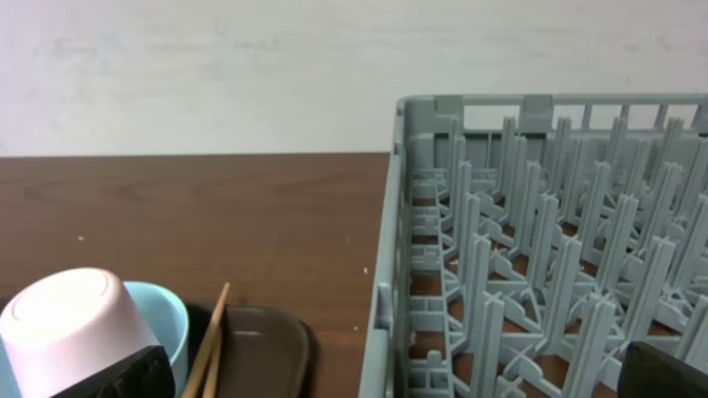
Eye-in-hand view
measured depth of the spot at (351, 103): 59.4 centimeters.
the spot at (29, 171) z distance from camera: 63.2 centimeters.
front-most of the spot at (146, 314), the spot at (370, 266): The spot at (146, 314).
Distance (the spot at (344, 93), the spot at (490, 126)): 18.7 centimeters.
